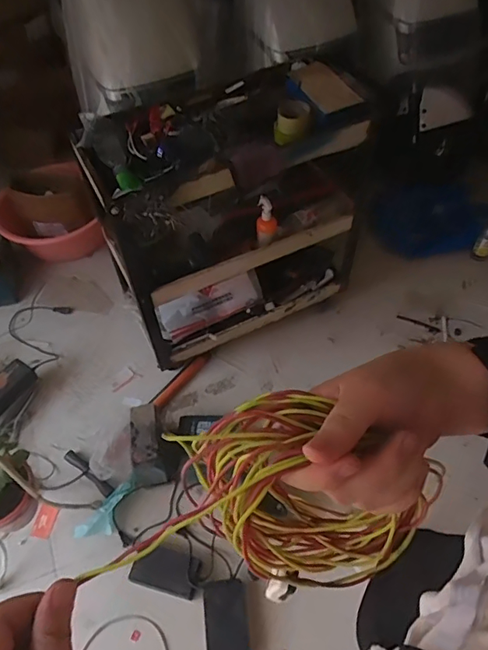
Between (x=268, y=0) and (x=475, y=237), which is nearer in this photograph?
(x=268, y=0)

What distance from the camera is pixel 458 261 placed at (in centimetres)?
169.7

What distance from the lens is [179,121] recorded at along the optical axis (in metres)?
1.152

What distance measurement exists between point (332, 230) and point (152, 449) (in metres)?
0.747

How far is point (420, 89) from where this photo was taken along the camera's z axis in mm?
1648

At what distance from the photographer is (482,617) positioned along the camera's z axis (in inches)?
11.32

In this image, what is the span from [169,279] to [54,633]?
1.035 meters

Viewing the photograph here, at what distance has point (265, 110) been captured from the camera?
1133 mm

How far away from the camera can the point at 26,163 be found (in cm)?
204.3

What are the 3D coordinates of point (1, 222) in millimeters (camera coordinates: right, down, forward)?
(-821, -348, 1661)

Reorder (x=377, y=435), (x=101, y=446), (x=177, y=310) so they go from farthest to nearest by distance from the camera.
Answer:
(x=177, y=310), (x=101, y=446), (x=377, y=435)

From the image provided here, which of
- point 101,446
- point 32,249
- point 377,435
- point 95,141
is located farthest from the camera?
point 32,249

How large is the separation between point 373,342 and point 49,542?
43.70 inches

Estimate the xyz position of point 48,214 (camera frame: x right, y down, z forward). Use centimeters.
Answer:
(-68.1, -38.5, 170.7)

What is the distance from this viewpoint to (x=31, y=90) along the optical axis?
1901 millimetres

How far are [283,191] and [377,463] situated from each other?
1.218 m

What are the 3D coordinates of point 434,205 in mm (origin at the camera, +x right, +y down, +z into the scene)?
(648, -407, 1665)

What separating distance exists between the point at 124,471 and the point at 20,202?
0.978 m

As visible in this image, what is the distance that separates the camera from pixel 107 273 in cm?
173.7

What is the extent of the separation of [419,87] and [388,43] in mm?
207

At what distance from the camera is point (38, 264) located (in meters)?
1.780

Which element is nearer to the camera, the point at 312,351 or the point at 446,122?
the point at 312,351

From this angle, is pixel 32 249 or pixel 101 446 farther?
pixel 32 249
